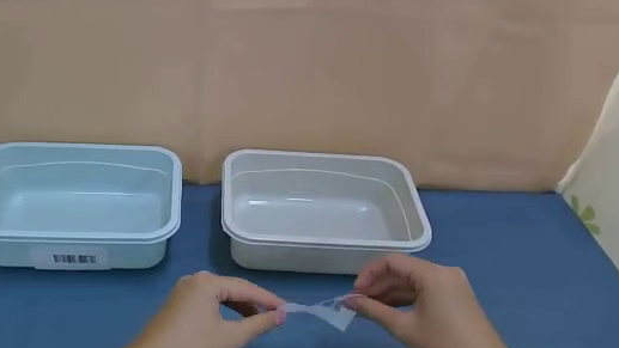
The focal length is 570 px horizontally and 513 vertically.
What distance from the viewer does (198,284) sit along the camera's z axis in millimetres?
443

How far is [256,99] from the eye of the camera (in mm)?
651

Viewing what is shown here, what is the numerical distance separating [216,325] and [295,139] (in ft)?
1.06

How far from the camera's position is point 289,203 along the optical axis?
705mm

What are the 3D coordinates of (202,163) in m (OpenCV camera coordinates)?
(-0.139, -0.015, 0.718)

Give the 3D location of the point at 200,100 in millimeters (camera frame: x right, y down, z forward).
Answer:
(-125, -93, 638)

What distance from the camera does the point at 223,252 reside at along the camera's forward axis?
66.8cm

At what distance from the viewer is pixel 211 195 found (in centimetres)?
74.4

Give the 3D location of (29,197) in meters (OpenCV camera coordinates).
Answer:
(-0.310, 0.029, 0.593)

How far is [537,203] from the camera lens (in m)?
0.85

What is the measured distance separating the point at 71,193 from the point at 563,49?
59.3 cm

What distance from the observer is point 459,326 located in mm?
438

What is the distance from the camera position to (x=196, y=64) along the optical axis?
60.7 centimetres

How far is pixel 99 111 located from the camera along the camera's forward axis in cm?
63.1

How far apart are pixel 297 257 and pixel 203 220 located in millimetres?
160
